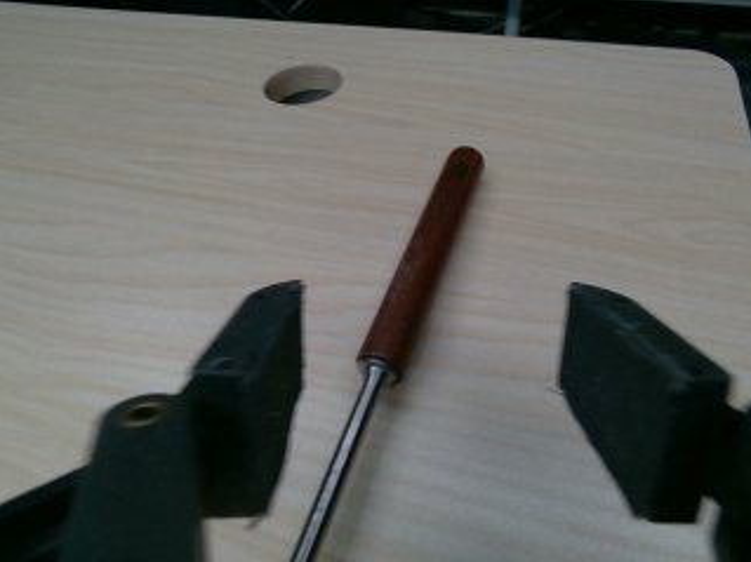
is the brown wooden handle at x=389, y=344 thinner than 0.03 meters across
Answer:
yep
